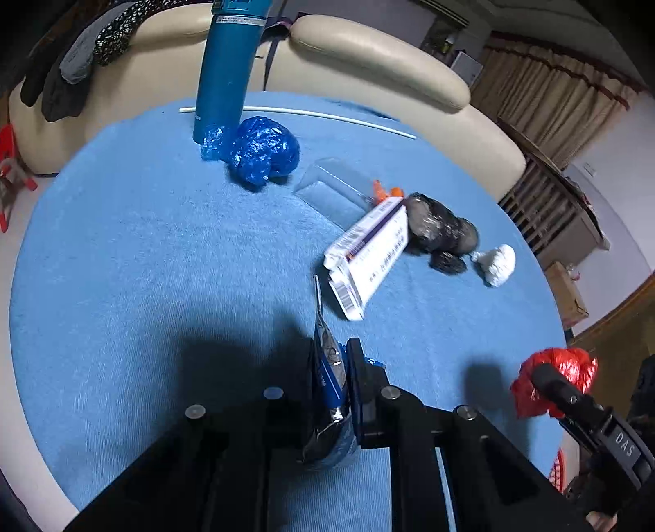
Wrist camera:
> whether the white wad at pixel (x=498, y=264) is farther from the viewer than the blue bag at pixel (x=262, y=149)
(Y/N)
Y.
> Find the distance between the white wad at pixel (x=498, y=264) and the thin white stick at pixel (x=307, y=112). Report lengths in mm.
421 millimetres
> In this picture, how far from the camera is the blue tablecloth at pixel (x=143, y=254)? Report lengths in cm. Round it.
That's 15 centimetres.
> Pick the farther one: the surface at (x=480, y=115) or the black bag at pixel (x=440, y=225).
The surface at (x=480, y=115) is farther.
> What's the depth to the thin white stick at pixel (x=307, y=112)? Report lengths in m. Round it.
Close to 0.41 metres.
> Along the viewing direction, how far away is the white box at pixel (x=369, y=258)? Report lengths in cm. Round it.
Approximately 18 centimetres.
